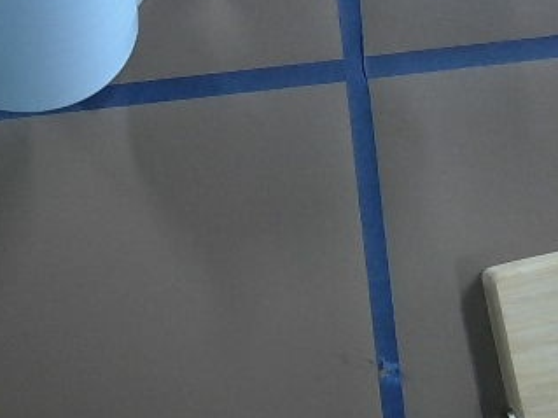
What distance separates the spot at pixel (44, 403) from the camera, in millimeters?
356 millimeters

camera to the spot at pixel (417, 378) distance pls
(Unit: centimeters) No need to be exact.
36 centimeters

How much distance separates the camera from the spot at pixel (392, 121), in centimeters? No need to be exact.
36 centimeters

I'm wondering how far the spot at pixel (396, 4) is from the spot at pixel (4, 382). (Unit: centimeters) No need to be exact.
24 centimeters

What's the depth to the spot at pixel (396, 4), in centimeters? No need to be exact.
35 centimeters

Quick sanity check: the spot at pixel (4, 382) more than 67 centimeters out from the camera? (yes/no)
No

